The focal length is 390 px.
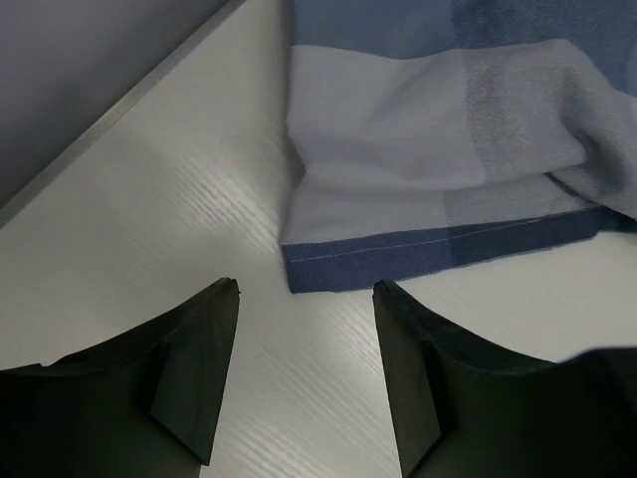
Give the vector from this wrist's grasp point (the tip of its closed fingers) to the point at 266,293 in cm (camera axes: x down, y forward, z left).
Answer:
(1.4, 9.0, 2.8)

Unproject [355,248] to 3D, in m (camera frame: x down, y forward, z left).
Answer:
(0.002, 0.247, -0.022)

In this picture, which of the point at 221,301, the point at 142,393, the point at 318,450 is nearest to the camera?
the point at 142,393

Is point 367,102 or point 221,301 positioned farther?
point 367,102

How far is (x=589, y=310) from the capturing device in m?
0.294

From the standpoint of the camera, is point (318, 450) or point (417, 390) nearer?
point (417, 390)

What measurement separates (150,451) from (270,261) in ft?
0.548

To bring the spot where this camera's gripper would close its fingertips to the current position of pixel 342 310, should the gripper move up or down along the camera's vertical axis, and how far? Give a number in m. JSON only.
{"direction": "down", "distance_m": 0.026}

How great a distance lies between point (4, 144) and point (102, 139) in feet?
0.147

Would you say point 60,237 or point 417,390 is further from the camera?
point 60,237

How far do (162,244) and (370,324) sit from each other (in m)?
0.138

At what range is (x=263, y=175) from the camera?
24.0 centimetres

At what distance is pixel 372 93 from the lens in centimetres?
22.2

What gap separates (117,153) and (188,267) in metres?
0.076

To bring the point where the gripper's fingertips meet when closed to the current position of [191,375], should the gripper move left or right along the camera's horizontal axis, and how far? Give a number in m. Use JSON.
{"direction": "left", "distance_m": 0.027}

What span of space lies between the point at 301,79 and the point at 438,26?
0.091 m

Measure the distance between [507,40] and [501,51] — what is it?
12 mm

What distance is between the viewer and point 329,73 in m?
0.215

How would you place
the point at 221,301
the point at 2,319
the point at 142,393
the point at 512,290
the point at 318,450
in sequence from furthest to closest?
the point at 512,290 → the point at 318,450 → the point at 2,319 → the point at 221,301 → the point at 142,393

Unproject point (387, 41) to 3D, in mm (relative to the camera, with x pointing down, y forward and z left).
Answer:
(-117, 223, -38)

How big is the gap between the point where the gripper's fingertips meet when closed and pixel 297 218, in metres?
0.092

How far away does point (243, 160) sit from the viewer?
0.780 ft

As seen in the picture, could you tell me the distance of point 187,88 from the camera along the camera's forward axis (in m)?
0.231

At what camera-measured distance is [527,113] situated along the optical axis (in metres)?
0.227

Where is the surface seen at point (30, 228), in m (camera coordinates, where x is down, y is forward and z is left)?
(-0.009, 0.211, 0.159)

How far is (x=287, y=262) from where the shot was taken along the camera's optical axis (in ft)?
0.777

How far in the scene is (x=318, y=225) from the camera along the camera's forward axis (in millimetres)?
240
